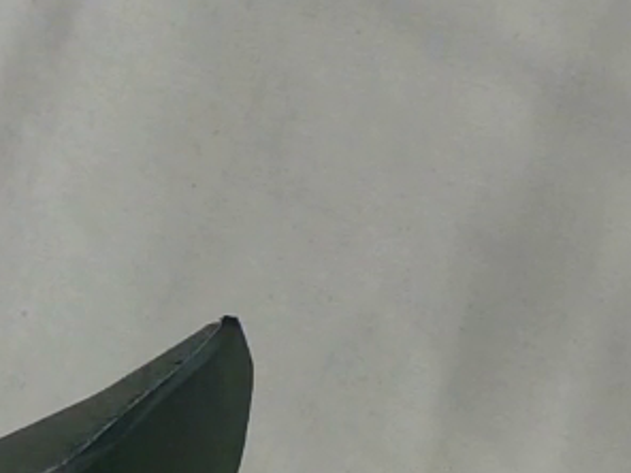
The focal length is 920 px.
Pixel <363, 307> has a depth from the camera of 25.1 cm.
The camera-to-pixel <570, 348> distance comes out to 25.1 cm.
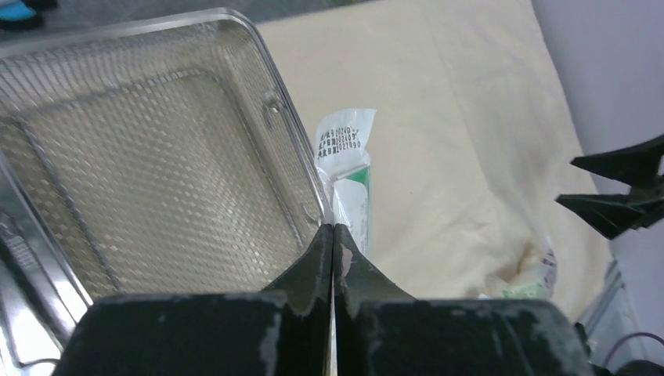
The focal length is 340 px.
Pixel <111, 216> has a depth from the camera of 26.1 cm.
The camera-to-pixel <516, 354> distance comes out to 3.0 cm.
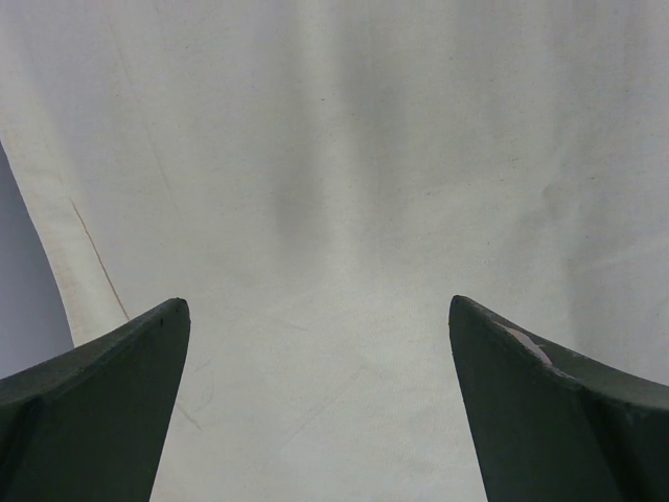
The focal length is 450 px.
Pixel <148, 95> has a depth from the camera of 22.1 cm.
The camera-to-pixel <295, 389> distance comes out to 26.5 cm.
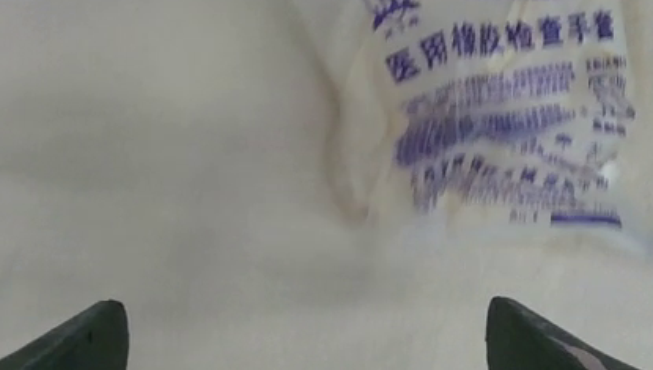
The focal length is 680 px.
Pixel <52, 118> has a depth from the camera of 18.6 cm.
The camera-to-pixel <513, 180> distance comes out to 17.7 cm.
